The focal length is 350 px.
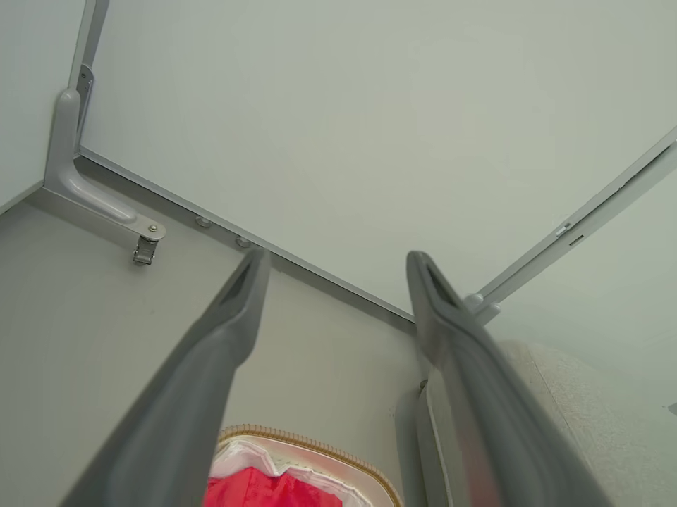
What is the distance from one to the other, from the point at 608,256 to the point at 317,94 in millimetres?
777

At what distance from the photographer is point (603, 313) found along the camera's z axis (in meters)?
0.94

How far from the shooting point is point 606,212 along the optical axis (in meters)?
0.75

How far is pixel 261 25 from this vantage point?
1.732ft

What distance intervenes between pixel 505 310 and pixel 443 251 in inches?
11.21

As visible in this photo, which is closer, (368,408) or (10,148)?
(10,148)

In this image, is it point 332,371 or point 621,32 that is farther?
point 332,371

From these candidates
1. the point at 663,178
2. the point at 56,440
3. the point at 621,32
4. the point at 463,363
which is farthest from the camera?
the point at 663,178

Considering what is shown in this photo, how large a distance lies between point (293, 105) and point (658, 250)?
2.957 feet

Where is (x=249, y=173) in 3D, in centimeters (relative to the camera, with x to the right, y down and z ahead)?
(-17.8, -16.4, 68.8)

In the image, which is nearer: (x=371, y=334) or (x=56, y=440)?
(x=56, y=440)

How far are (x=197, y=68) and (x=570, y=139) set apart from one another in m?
0.70

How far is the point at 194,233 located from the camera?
0.79m

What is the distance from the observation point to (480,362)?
0.07 m

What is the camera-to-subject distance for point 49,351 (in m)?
0.47

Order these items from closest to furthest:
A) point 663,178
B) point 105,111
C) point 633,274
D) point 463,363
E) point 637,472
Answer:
point 463,363 → point 637,472 → point 105,111 → point 663,178 → point 633,274

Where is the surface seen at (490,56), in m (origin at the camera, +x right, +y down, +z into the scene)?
(0.253, -0.327, 0.556)

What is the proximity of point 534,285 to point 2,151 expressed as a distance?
1.07 m

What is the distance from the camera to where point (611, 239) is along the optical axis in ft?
2.59

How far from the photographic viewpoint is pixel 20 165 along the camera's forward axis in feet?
1.54

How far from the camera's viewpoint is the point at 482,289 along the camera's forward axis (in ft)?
2.91

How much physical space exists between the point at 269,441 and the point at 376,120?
1.783 ft

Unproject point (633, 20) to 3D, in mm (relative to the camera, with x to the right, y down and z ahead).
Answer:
(470, -370, 516)
